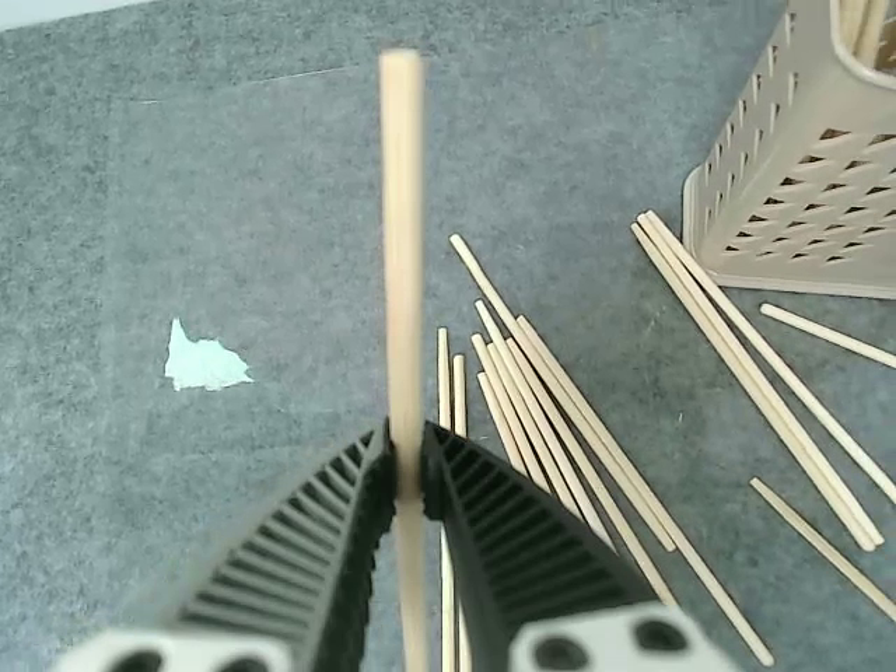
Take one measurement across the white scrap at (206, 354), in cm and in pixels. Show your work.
Physical size ≈ 4.0 cm
Opposite edges: (167, 354), (238, 354)
Apparent size = 238 − 167 = 71 px
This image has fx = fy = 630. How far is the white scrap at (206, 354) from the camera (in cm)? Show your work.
Depth = focal length × physical size ÷ apparent size = 630 × 4.0 ÷ 71 = 35.5 cm
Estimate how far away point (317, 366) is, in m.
0.34
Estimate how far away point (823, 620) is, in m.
0.29
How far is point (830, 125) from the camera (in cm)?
20.9
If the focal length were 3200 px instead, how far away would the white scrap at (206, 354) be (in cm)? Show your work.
Depth = focal length × physical size ÷ apparent size = 3200 × 4.0 ÷ 71 = 180.3 cm
